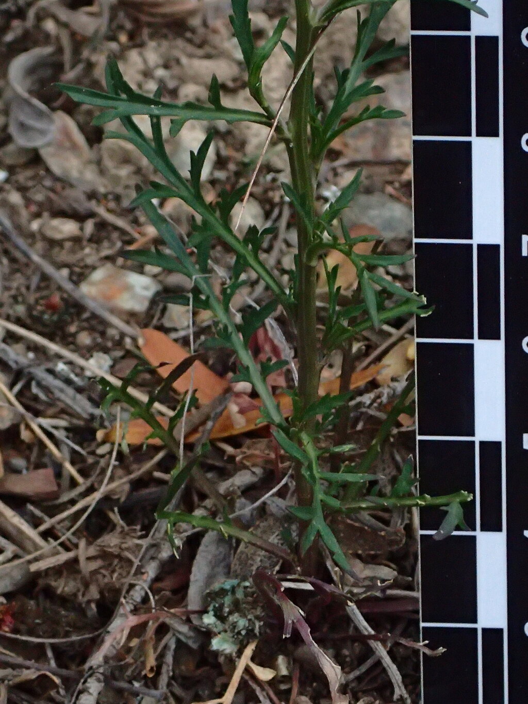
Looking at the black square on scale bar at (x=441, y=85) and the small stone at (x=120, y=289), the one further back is the small stone.
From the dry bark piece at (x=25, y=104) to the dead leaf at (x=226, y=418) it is 5.4 cm.
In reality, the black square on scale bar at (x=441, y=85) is 0.6 cm wide.
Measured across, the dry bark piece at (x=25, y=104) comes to 0.6 cm.
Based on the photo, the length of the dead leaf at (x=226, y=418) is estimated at 3.3 cm.
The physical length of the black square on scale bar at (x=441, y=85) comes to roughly 1.0 cm.
